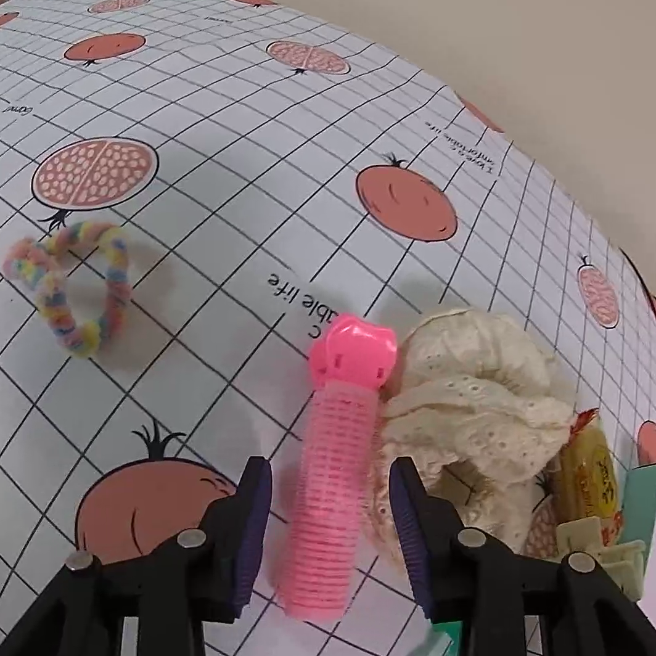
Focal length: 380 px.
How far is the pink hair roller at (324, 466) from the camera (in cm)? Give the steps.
Actual size ≈ 2.3 cm
Edge pixels: (301, 462), (368, 475)
Apparent size = √((368 - 301)² + (475 - 462)²) = 68 px
Distance from the camera = focal length × actual size / apparent size = 380 × 2.3 / 68 = 12.9 cm
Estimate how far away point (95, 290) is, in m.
0.135
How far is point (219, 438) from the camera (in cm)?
13.5
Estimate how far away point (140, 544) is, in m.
0.113
